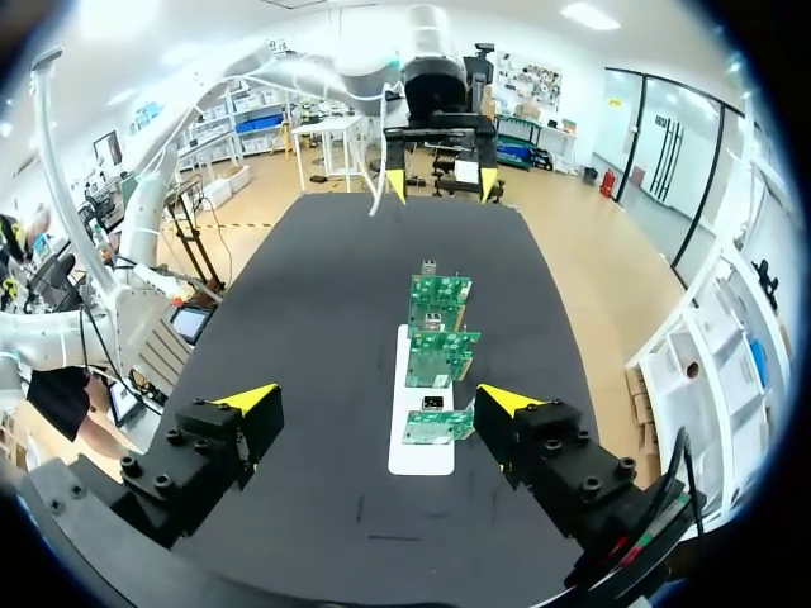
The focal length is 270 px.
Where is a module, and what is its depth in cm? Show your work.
Pixel: (440, 355)
Edges: (410, 358), (472, 360)
Apparent size = sqrt((472 - 410)**2 + (360 - 358)**2) = 62 px
Real size ~ 6.7 cm
Distance = focal length * real size / apparent size = 270 * 6.7 / 62 = 29.2 cm
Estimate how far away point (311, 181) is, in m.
2.771
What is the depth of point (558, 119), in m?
2.920
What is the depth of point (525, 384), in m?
0.342
